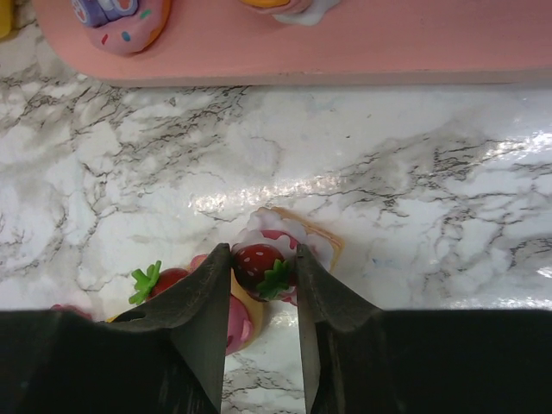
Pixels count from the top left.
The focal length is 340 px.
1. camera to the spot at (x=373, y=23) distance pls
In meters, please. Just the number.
0.158
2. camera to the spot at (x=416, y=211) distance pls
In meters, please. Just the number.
0.178
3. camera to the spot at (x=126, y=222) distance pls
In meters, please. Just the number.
0.248
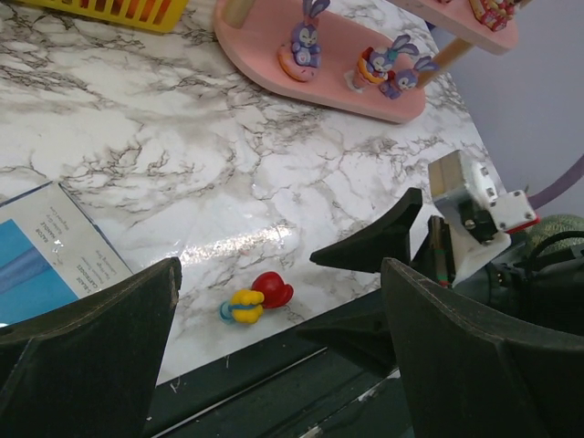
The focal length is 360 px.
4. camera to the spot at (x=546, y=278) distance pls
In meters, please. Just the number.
0.232
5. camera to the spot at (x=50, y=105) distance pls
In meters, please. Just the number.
0.330
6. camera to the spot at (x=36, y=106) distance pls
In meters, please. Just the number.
0.323
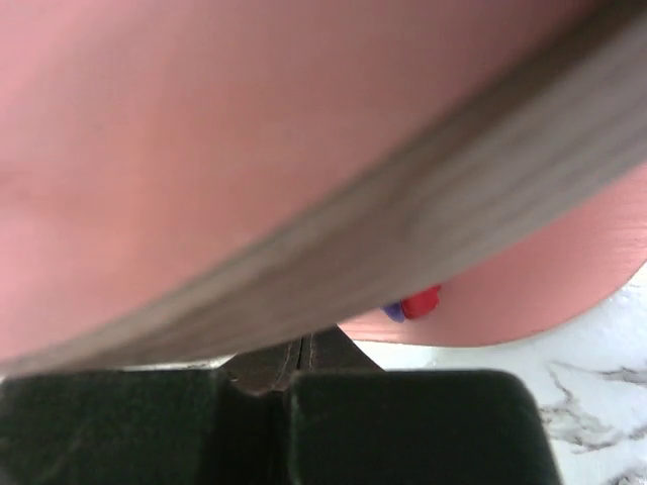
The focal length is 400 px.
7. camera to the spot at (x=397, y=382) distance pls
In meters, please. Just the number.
0.033
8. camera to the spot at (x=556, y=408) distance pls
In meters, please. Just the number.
0.168
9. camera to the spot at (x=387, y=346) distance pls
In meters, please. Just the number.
0.213
